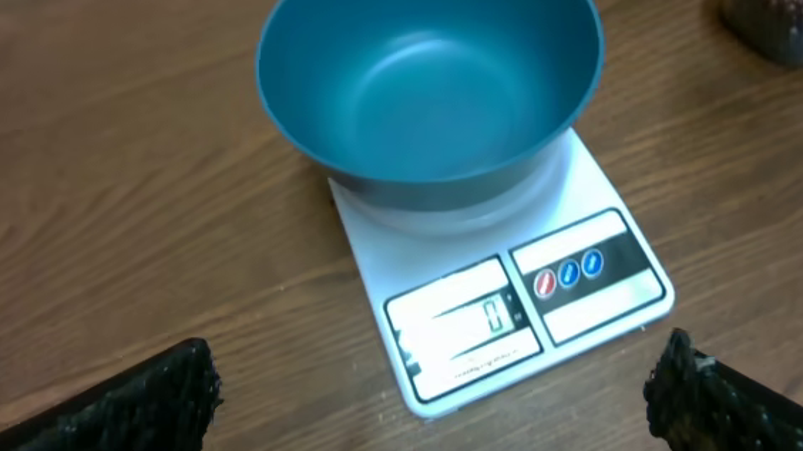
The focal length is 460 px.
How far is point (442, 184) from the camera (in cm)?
18.5
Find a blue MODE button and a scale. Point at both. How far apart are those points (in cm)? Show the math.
Blue MODE button: pixel (591, 263), depth ≈ 24.9 cm
Scale: pixel (516, 279), depth ≈ 24.6 cm
Offset in the image plane ≈ 4.2 cm
Depth offset = 24.9 − 24.6 = 0.3 cm
Straight-line distance = √(offset in the image plane² + depth offset²) = √(4.2² + 0.3²) = 4.2 cm
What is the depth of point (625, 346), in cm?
24.4
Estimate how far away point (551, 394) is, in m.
0.235
